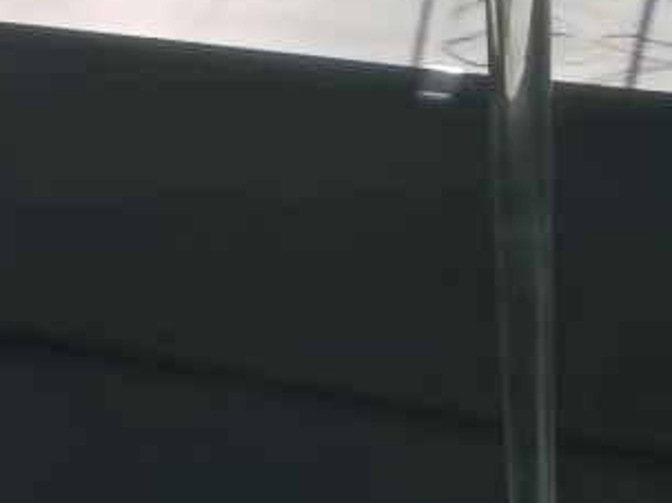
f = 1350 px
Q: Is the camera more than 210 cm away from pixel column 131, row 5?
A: yes
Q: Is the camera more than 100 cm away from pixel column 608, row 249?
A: no
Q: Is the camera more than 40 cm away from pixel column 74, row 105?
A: yes
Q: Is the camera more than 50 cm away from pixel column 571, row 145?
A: yes
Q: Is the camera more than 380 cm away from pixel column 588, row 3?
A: no
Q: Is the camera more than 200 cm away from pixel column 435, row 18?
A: yes
